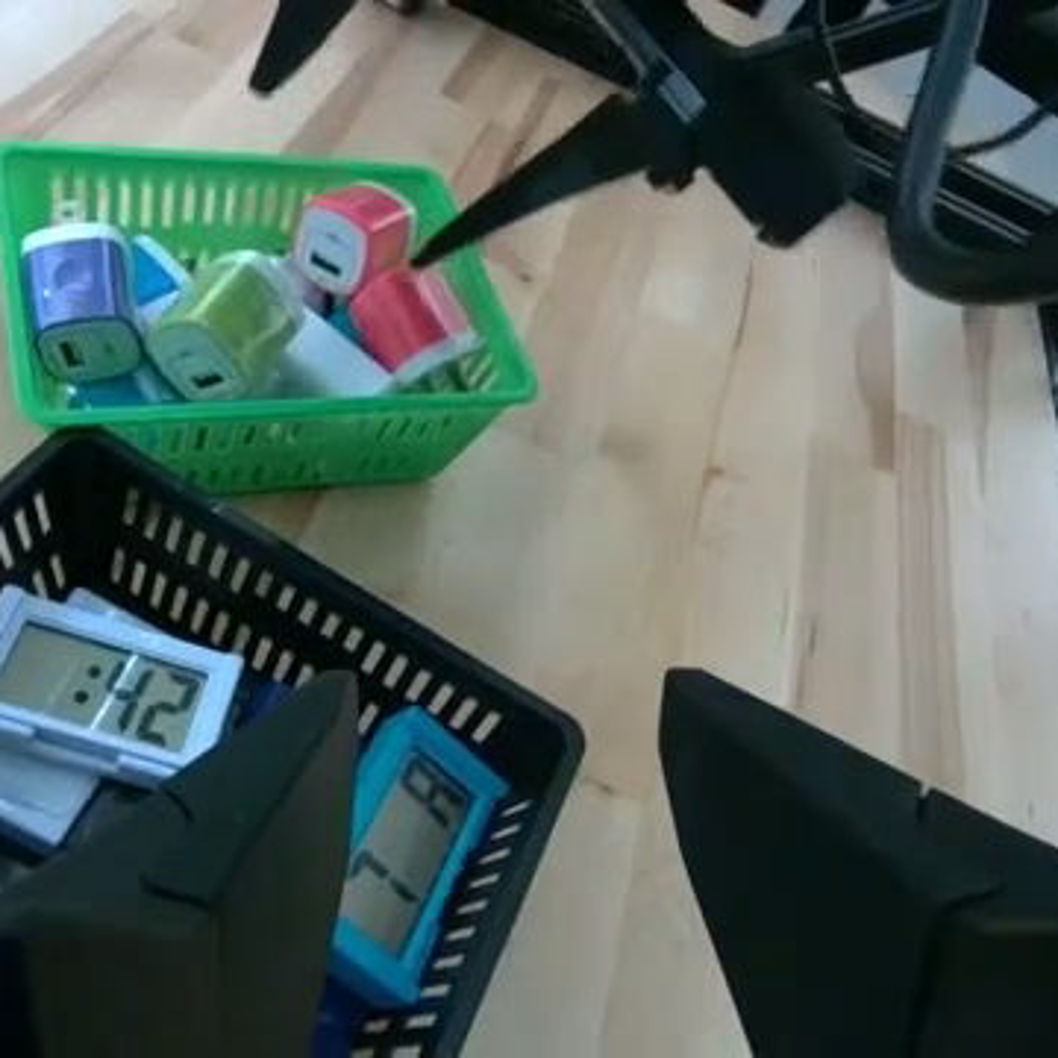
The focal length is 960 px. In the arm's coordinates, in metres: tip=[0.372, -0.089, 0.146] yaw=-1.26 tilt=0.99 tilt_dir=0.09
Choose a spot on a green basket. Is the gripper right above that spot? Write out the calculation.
Green basket: pixel (216, 204)
Going straight down, the gripper lands at: (270, 972)
Error right in the image ≈ -0.048 m
Error up in the image ≈ 0.234 m
Image right, in the arm's axes = (cos(yaw), sin(yaw)) = (cos(-1.26), sin(-1.26)) = (0.306, -0.952)
Image up, in the arm's axes = (-sin(yaw), cos(yaw)) = (0.952, 0.306)
Move = error right * image right + error up * image up = -0.048 * (0.306, -0.952) + 0.234 * (0.952, 0.306) = (0.208, 0.117) m
New position = tip + move = (0.372, -0.089) + (0.208, 0.117) = (0.580, 0.028) m
Distance to move = sqrt(0.208^2 + 0.117^2) = 0.239 m
Lined up (within 0.02 m)? 0.239 >= 0.02, so no
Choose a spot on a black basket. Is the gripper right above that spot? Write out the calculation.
Black basket: pixel (89, 518)
Going straight down, the gripper lands at: (270, 972)
Error right in the image ≈ -0.064 m
Error up in the image ≈ 0.106 m
Image right, in the arm's axes = (cos(yaw), sin(yaw)) = (cos(-1.26), sin(-1.26)) = (0.306, -0.952)
Image up, in the arm's axes = (-sin(yaw), cos(yaw)) = (0.952, 0.306)
Move = error right * image right + error up * image up = -0.064 * (0.306, -0.952) + 0.106 * (0.952, 0.306) = (0.081, 0.093) m
New position = tip + move = (0.372, -0.089) + (0.081, 0.093) = (0.453, 0.004) m
Distance to move = sqrt(0.081^2 + 0.093^2) = 0.123 m
Lined up (within 0.02 m)? 0.123 >= 0.02, so no
